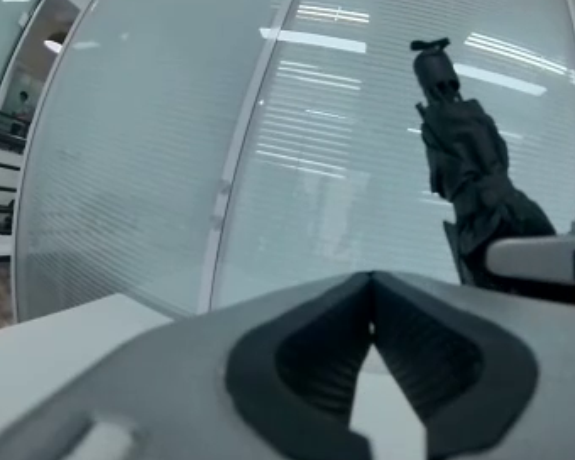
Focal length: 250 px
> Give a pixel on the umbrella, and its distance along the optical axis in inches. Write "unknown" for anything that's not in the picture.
(476,183), 6.5in
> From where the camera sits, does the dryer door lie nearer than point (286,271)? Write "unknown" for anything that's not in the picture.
unknown
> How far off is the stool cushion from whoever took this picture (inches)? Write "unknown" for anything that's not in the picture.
unknown
